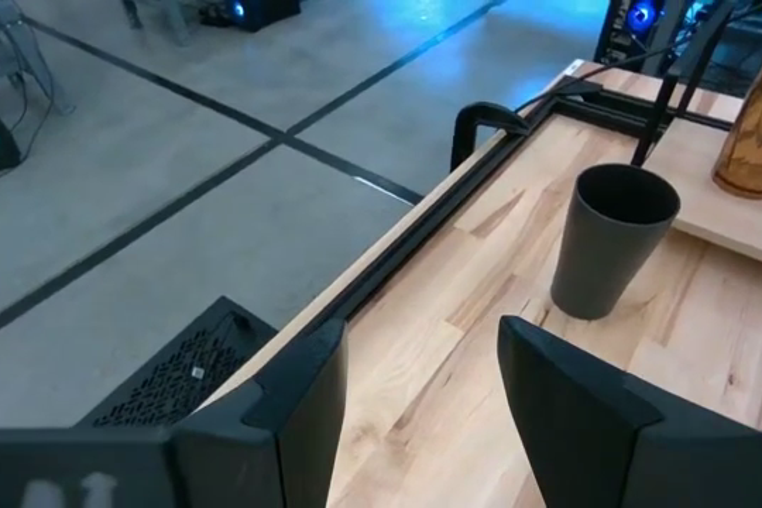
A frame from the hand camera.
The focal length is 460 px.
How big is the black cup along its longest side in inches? 5.6 in
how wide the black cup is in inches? 2.6 in
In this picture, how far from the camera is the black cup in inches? 15.7 in
